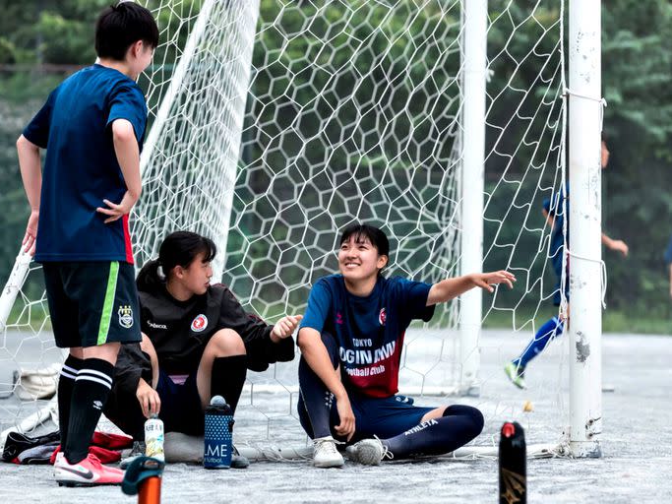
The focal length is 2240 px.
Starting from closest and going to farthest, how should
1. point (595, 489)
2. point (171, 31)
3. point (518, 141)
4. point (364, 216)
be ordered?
point (595, 489)
point (171, 31)
point (364, 216)
point (518, 141)

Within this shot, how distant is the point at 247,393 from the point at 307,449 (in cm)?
422

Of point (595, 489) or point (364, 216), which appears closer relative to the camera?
point (595, 489)

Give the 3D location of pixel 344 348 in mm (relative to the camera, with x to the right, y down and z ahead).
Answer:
(33, 365, 8445)

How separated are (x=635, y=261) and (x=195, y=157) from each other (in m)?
19.4

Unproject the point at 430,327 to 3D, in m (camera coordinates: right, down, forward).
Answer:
(0.62, 0.50, 14.83)

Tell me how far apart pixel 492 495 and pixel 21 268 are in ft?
8.01

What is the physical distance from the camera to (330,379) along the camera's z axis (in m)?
8.02

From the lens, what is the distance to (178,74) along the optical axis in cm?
1038

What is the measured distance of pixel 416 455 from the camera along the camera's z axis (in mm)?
8350

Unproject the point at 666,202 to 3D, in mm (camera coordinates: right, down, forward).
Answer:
(4595, -691, 31167)

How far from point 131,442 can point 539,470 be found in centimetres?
170

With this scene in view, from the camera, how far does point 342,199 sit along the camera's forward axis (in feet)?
60.4

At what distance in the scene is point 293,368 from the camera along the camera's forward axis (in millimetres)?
14533

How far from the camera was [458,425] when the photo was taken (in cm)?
820

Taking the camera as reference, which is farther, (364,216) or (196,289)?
(364,216)

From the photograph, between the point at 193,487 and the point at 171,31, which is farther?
the point at 171,31

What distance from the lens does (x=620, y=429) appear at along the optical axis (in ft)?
33.6

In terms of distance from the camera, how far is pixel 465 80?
11849 mm

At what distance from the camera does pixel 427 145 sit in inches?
709

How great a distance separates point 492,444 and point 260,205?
42.5 feet

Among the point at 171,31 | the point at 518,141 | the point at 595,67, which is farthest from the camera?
the point at 518,141

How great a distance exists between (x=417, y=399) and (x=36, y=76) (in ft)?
67.0
